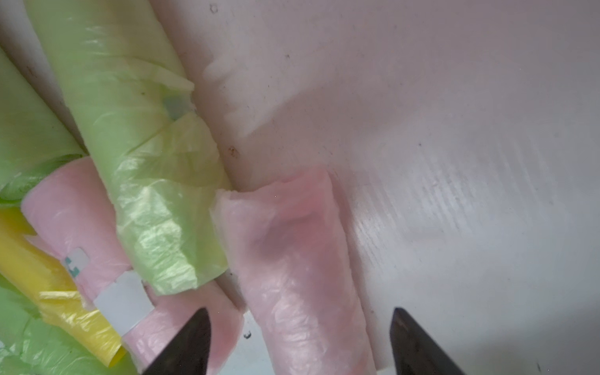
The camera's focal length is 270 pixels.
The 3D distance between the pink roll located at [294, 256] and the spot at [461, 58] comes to 0.110 m.
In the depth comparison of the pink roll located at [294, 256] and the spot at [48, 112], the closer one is the pink roll located at [294, 256].
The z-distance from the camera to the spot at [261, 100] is 0.141 m.
